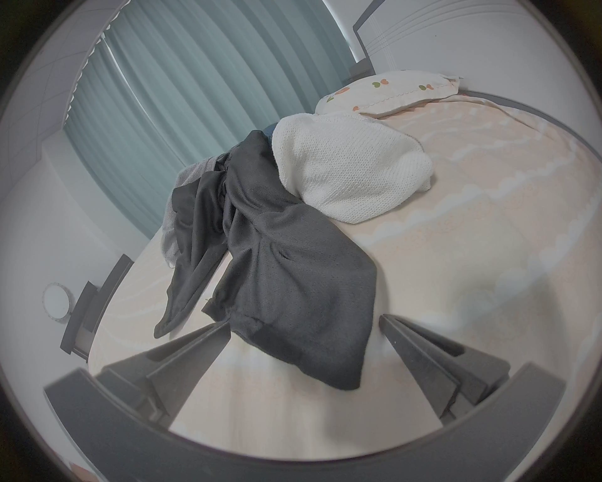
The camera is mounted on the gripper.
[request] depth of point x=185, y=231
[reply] 234 mm from the camera.
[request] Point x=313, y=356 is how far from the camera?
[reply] I'd say 76 mm.
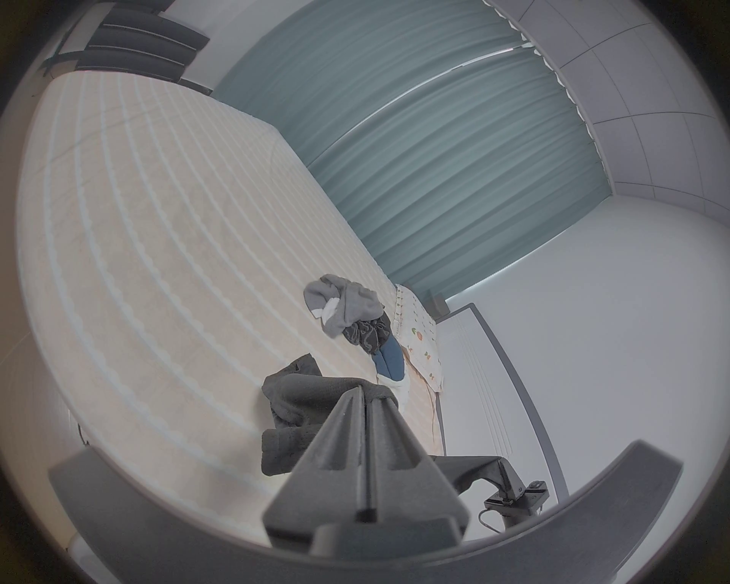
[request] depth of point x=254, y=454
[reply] 226 mm from the camera.
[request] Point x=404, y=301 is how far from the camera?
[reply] I'd say 1247 mm.
